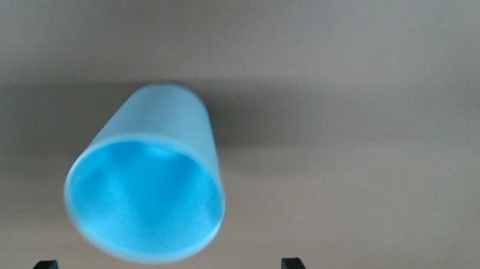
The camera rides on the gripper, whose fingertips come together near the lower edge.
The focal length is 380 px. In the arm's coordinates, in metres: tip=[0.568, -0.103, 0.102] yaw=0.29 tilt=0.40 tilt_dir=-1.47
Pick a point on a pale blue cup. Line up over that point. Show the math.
Pale blue cup: at (145, 195)
Spot straight below the gripper: (191, 136)
Offset right in the picture ~ -0.024 m
Offset up in the picture ~ -0.015 m
Picture right, in the arm's axes = (cos(yaw), sin(yaw)) = (cos(0.29), sin(0.29)) = (0.958, 0.286)
Picture up, in the arm's axes = (-sin(yaw), cos(yaw)) = (-0.286, 0.958)
Move = offset right * picture right + offset up * picture up = -0.024 * (0.958, 0.286) + (-0.015) * (-0.286, 0.958) = (-0.019, -0.021) m
Goal = tip + move = (0.568, -0.103) + (-0.019, -0.021) = (0.549, -0.124) m
Length of the move = sqrt((-0.019)**2 + (-0.021)**2) = 0.028 m
Lined up before moving (within 0.02 m)? 0.028 >= 0.02, so no
